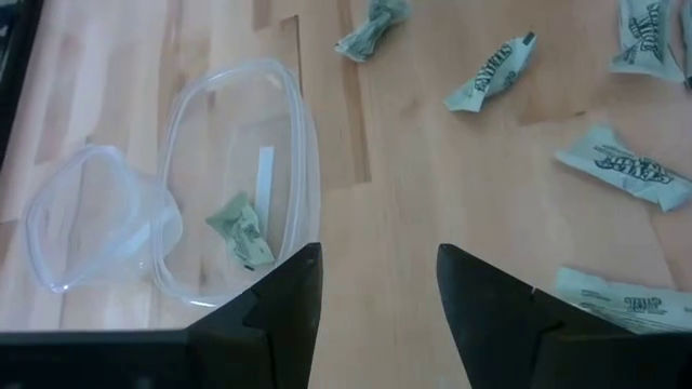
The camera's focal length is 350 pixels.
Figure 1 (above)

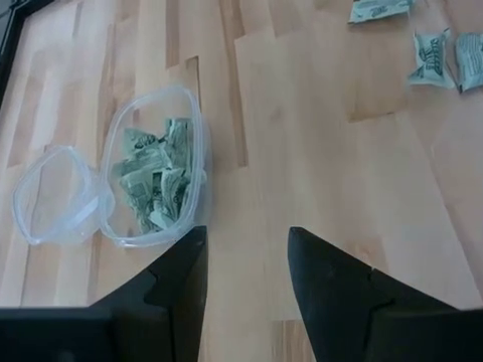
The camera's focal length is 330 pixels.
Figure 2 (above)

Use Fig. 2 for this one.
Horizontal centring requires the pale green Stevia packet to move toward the left.
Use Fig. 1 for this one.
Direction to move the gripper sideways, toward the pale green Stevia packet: right.
